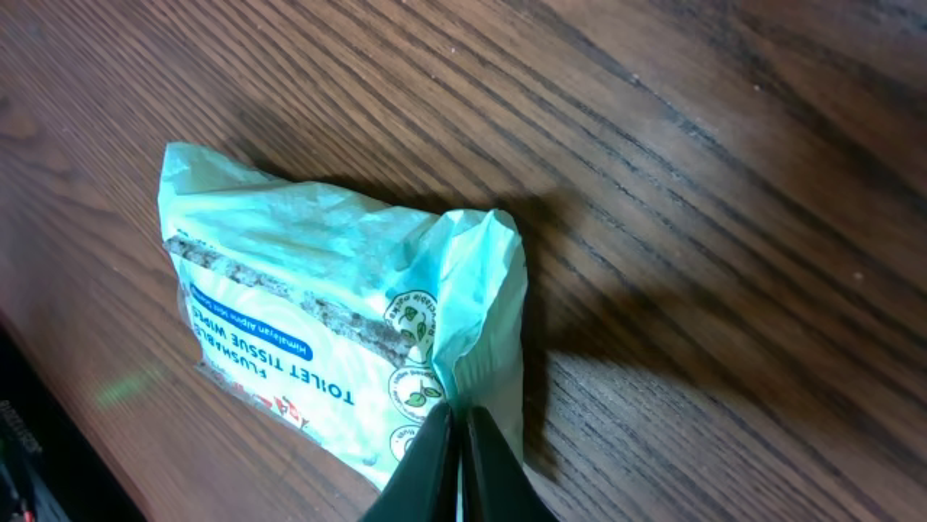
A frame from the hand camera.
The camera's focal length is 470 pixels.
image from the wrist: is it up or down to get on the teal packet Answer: Up
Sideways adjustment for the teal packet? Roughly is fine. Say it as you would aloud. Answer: Two centimetres to the left
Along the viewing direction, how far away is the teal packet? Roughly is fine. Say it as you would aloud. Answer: Ten centimetres
